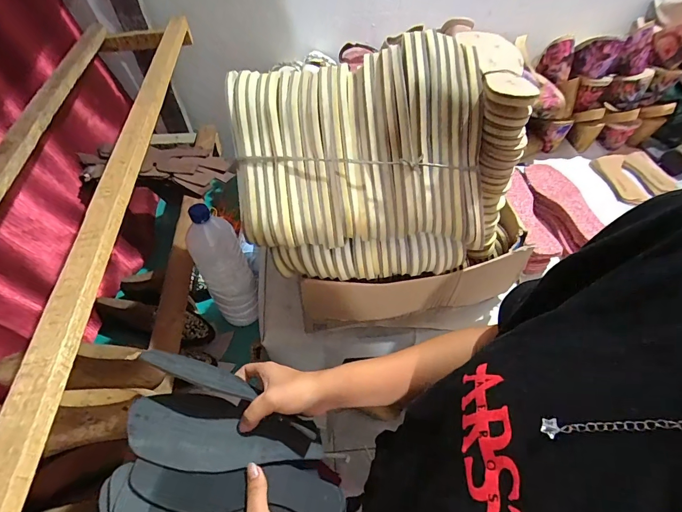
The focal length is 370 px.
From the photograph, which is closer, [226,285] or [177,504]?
[177,504]

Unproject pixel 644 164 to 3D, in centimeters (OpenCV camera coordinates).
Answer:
(69.2, -20.9, 83.9)

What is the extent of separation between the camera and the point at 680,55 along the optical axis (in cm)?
71.6

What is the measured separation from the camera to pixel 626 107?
79.5cm

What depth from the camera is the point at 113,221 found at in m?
0.39

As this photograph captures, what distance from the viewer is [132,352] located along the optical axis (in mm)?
479

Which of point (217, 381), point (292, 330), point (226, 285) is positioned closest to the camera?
point (217, 381)

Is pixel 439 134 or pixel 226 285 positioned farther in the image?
pixel 226 285

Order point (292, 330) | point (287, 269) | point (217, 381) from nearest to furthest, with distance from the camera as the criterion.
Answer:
point (217, 381)
point (287, 269)
point (292, 330)

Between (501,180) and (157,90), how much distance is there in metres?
0.53

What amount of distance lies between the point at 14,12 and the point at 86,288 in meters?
0.62

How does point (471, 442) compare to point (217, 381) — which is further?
point (217, 381)

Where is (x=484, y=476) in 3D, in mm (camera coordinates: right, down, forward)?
(79, 121, 201)

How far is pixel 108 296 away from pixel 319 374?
62.8cm

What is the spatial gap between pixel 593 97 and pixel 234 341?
923 millimetres

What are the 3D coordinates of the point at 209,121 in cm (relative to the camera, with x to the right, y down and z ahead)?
(-34.4, -35.2, 95.8)

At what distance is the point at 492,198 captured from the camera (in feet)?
1.55

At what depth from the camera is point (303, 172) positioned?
43.4cm

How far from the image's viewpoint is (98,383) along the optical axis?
495 mm

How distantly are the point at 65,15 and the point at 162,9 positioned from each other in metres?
0.17

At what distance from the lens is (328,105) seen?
0.44m

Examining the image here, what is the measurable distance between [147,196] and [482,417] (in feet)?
3.33

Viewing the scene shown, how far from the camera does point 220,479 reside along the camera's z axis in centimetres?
35.0
